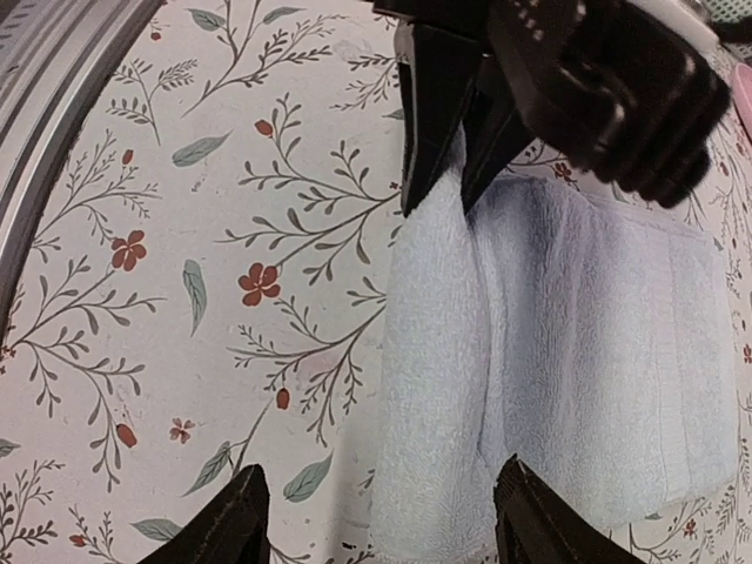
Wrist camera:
<question>What's the distance between the gripper's fingertips and the fleecy pale-blue towel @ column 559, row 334? A rough figure will do.</question>
<answer>about 0.12 m</answer>
